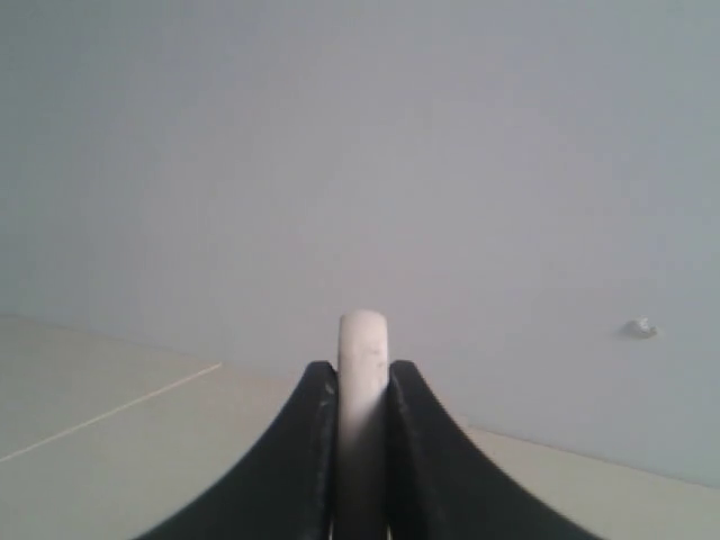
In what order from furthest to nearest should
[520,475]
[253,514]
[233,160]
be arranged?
[233,160]
[520,475]
[253,514]

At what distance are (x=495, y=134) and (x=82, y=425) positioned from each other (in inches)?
20.50

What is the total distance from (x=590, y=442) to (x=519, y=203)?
0.725 feet

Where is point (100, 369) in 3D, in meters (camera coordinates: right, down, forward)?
(-0.352, 0.167, 0.765)

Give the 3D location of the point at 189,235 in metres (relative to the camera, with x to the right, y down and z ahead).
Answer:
(-0.229, -0.017, 0.756)

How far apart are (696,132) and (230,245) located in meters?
0.520

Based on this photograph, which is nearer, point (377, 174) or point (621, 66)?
point (621, 66)

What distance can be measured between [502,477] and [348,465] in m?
0.031

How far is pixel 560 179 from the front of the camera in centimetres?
46.8

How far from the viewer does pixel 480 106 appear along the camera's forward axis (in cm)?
49.4

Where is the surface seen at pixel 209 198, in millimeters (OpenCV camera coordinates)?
(-192, -64, 719)

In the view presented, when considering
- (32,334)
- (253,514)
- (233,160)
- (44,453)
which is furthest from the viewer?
(32,334)

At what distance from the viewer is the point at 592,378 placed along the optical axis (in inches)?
19.03

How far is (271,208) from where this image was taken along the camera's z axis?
66.1cm

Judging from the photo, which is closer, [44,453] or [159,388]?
[44,453]

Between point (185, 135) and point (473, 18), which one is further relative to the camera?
point (185, 135)

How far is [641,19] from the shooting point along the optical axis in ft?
1.358

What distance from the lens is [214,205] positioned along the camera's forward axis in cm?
71.7

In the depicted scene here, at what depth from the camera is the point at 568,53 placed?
1.465ft

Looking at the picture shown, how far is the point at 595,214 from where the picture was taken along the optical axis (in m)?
0.458

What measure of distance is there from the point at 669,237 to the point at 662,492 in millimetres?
203

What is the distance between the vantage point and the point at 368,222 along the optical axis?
0.585 meters

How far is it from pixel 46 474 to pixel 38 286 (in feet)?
1.934
